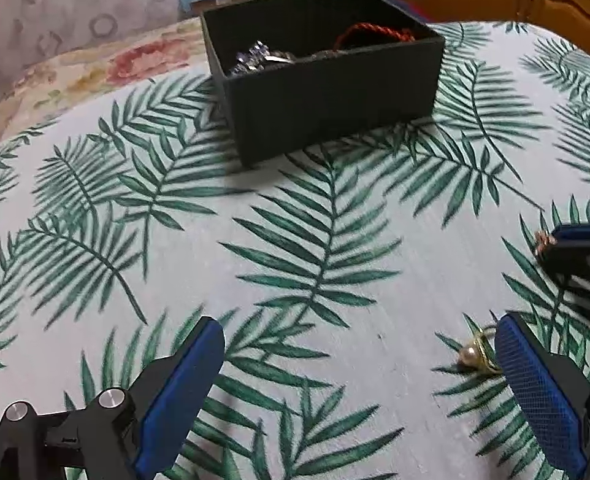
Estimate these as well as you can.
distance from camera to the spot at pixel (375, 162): 0.203 meters
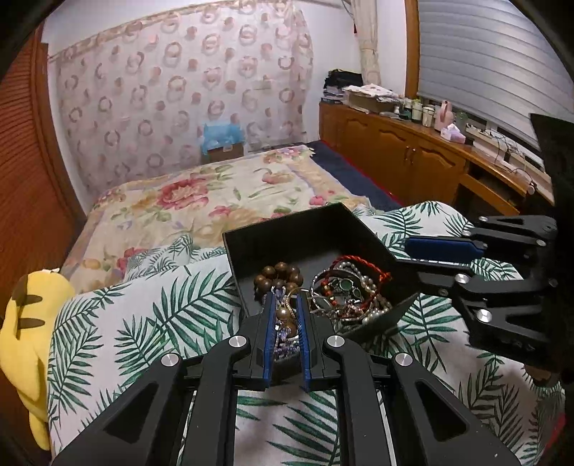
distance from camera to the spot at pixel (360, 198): 0.863 meters
